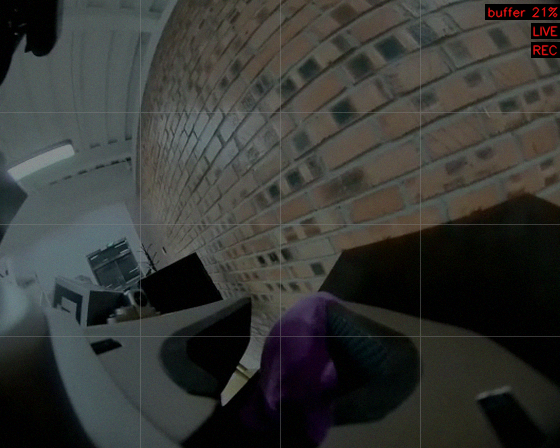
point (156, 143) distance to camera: 33.6 inches.
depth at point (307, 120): 11.7 inches.
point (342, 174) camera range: 11.8 inches.
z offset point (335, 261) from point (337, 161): 3.7 inches.
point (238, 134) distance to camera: 16.5 inches.
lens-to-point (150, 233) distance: 89.3 inches.
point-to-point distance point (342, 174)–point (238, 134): 12.4 inches.
